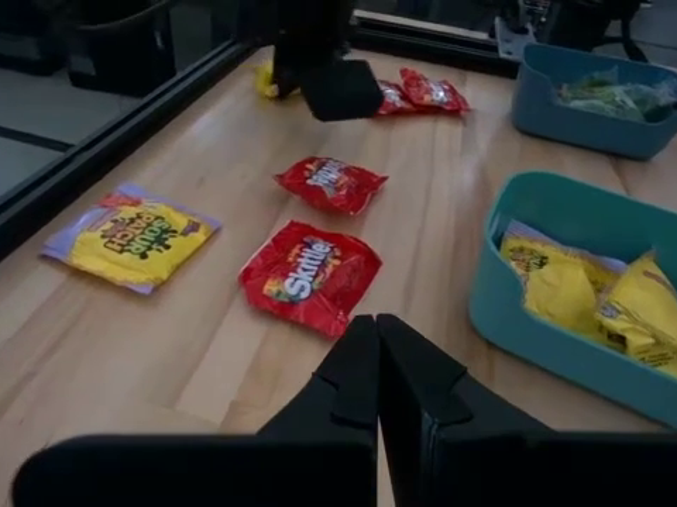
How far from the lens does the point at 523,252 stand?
265 mm

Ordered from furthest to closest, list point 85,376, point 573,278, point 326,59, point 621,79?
point 621,79
point 326,59
point 573,278
point 85,376

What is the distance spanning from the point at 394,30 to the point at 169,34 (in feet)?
6.399

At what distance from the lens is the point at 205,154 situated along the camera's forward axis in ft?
1.163

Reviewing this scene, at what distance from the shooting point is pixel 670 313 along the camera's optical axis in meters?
0.234

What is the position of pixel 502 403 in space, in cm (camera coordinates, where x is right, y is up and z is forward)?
(2.3, -2.1, 6.5)

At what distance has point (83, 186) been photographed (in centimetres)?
29.9

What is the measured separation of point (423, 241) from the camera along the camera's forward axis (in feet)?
0.999

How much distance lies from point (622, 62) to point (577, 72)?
0.134ft

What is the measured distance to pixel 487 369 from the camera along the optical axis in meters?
0.233

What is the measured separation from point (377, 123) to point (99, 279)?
11.15 inches

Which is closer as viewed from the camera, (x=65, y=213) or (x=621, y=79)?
(x=65, y=213)

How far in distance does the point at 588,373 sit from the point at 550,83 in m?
0.291

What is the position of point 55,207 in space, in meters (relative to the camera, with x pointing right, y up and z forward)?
(-0.177, 0.029, 0.279)

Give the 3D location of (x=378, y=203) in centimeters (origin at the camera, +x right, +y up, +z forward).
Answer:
(2.9, 3.6, 33.2)

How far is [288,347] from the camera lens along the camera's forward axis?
22.8cm

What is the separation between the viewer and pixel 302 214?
311 mm

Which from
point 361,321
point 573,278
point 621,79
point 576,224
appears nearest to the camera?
point 361,321

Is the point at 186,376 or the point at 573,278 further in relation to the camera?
the point at 573,278

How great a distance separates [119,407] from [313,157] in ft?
0.704

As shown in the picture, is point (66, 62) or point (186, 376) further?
point (66, 62)

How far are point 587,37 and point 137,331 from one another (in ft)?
1.848

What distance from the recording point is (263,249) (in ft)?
0.881
